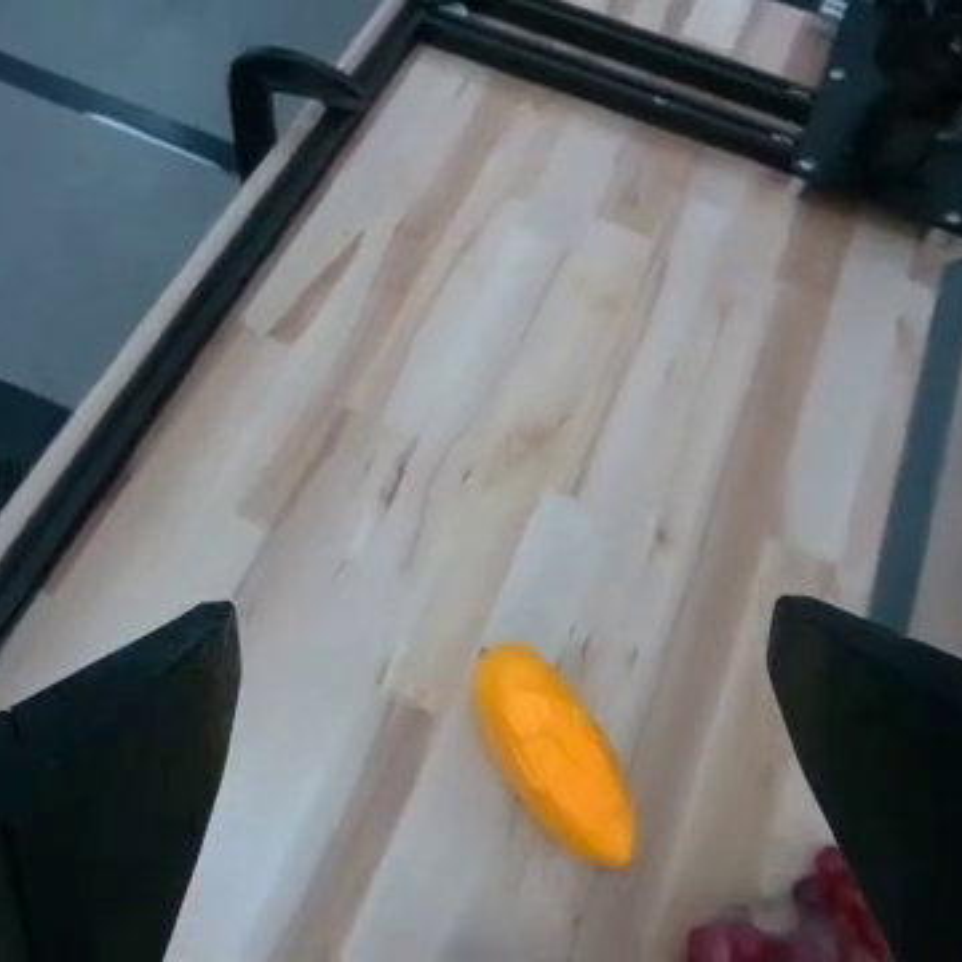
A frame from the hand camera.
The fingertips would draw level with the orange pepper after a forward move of 24.1 centimeters.
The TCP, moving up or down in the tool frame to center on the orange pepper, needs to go 20.0 centimeters down.
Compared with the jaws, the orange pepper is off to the right.
